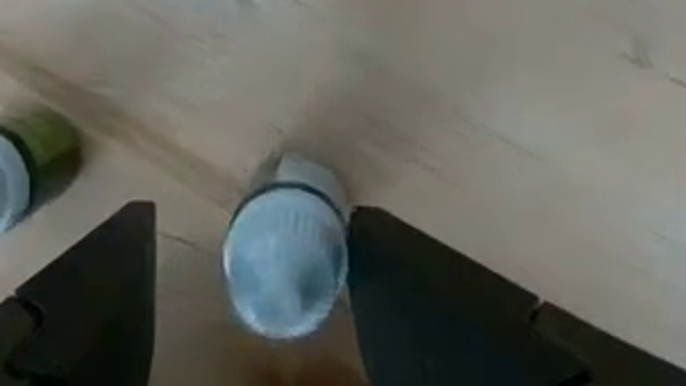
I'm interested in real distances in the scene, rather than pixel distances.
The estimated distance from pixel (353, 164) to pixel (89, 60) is 5 centimetres.
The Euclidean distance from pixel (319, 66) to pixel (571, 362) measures 7 centimetres.
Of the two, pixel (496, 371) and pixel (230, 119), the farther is pixel (230, 119).
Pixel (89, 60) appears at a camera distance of 13 centimetres.
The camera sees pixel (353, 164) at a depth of 13 centimetres.
